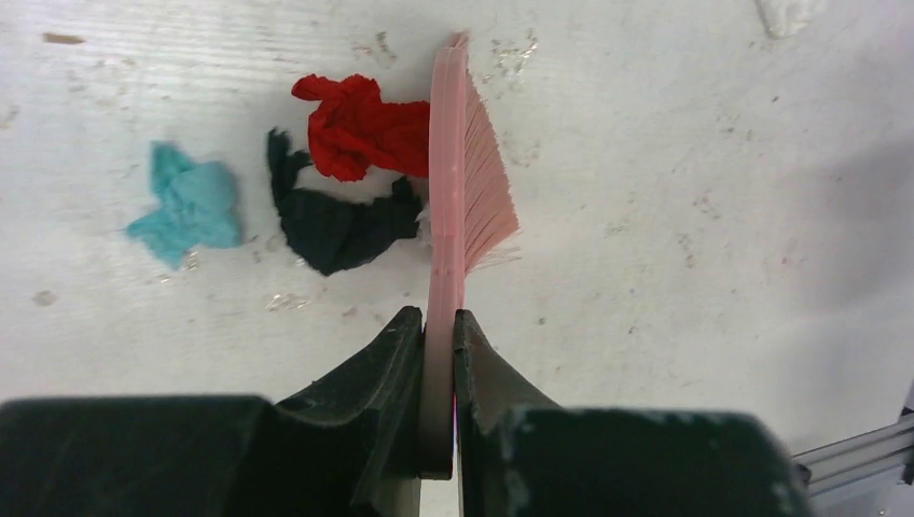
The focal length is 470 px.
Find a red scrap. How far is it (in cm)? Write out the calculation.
Position in the image: (367, 131)
Edge pixels: (361, 75), (361, 179)
Size in the image = 179 - 75 = 104 px
Actual size ≈ 4.8 cm
Distance from the camera = focal length * actual size / size in the image = 470 * 4.8 / 104 = 21.7 cm
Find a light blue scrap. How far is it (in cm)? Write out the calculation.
Position in the image: (195, 220)
Edge pixels: (173, 268), (206, 162)
Size in the image = sqrt((206 - 173)^2 + (268 - 162)^2) = 111 px
Actual size ≈ 5.3 cm
Distance from the camera = focal length * actual size / size in the image = 470 * 5.3 / 111 = 22.4 cm
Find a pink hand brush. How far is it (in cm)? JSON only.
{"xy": [455, 193], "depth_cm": 15.5}
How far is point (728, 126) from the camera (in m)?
0.308
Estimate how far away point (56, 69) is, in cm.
18.2
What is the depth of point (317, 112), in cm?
21.5
